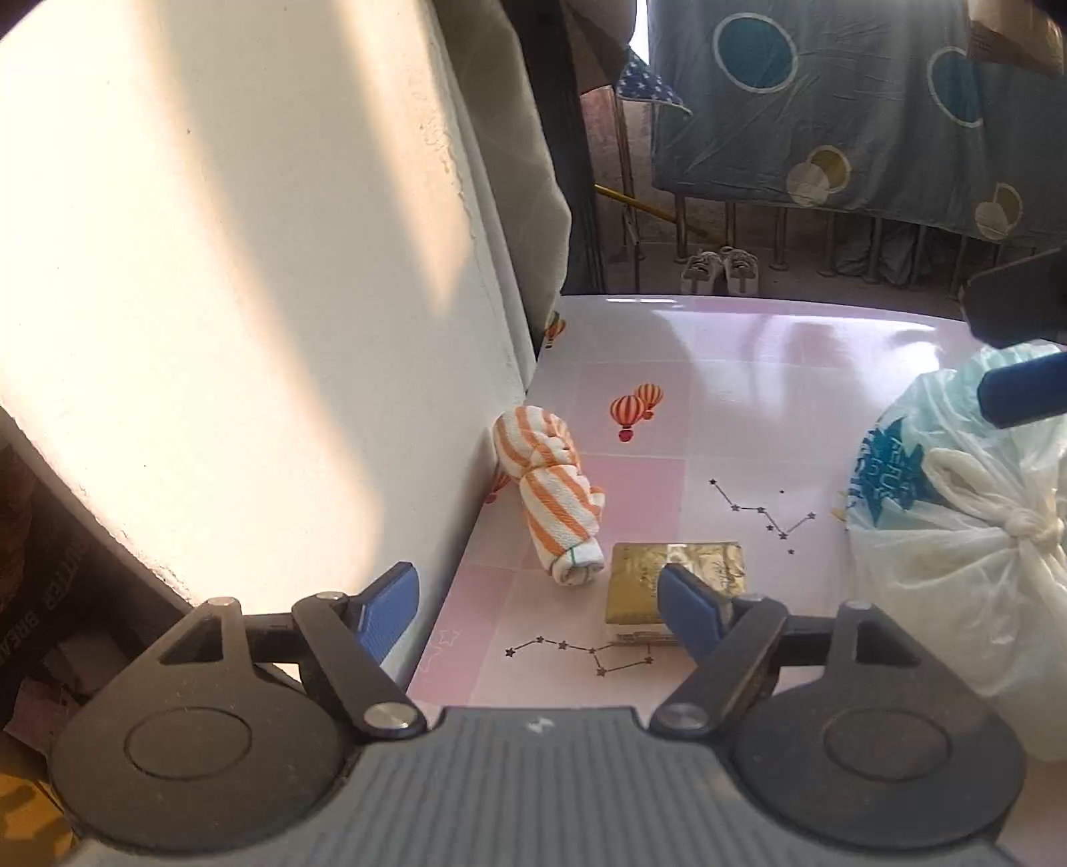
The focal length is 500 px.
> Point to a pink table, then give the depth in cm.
(x=767, y=374), 37.7 cm
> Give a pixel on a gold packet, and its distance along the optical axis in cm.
(x=636, y=586), 25.2 cm
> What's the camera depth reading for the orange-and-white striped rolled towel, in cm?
29.3 cm
